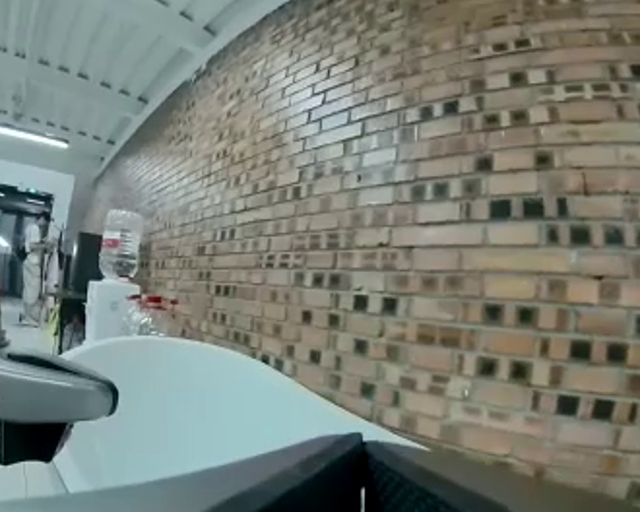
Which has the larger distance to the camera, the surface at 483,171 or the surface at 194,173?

the surface at 194,173

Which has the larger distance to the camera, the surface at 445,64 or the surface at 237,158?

the surface at 237,158

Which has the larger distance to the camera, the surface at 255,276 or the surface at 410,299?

the surface at 255,276

